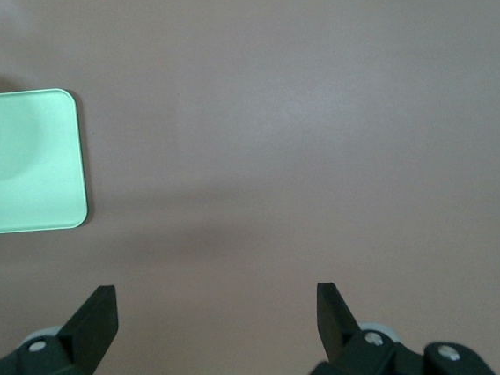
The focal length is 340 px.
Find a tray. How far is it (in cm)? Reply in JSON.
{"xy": [19, 164], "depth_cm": 64.9}
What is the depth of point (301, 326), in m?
0.663
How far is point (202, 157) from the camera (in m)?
0.645
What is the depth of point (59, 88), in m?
0.642
